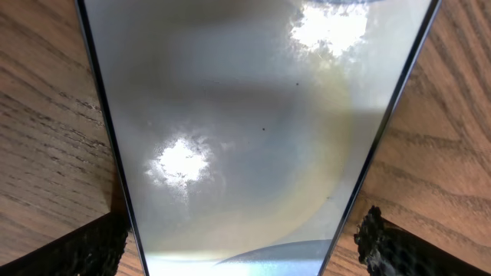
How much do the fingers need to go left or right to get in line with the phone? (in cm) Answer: 0.2 cm to the right
